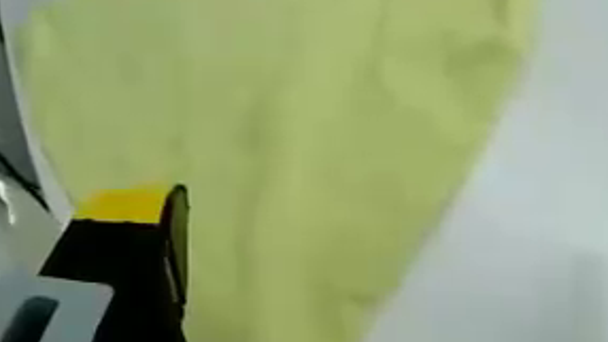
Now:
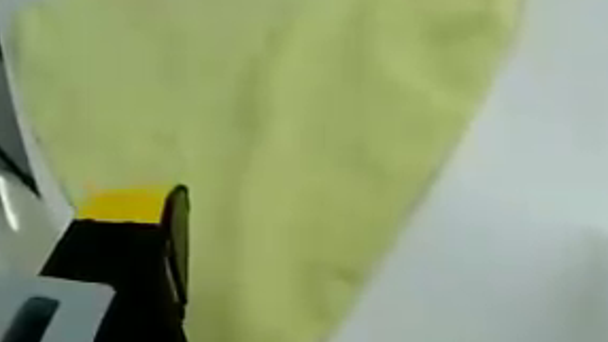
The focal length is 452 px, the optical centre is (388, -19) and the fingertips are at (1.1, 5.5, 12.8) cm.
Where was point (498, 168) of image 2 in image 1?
[510, 192]
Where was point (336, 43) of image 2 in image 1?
[348, 61]
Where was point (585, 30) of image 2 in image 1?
[597, 56]
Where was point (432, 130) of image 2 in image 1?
[446, 153]
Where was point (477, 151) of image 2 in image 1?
[490, 175]
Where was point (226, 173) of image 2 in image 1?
[239, 191]
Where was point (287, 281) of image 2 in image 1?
[301, 301]
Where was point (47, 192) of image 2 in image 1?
[55, 204]
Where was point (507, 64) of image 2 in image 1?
[520, 88]
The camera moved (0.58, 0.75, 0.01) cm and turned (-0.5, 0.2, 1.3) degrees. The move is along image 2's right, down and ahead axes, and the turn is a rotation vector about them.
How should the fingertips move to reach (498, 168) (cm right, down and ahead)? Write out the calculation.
Same point in image 1: (510, 192)
Lens distortion: too large to triangulate
Depth ≈ 13.8 cm
Right of the camera ≈ 3.7 cm
Down from the camera ≈ 6.2 cm
From the fingertips = (right, down, depth) - fingertips = (3.7, 6.2, 13.8) - (1.1, 5.5, 12.8) = (2.6, 0.7, 1.0) cm
Between the fingers? maybe
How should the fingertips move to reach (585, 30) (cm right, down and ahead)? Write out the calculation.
Same point in image 1: (597, 56)
Lens distortion: too large to triangulate
Depth ≈ 17.8 cm
Right of the camera ≈ 8.4 cm
Down from the camera ≈ 2.1 cm
From the fingertips = (right, down, depth) - fingertips = (8.4, 2.1, 17.8) - (1.1, 5.5, 12.8) = (7.3, -3.4, 5.0) cm
Between the fingers? no
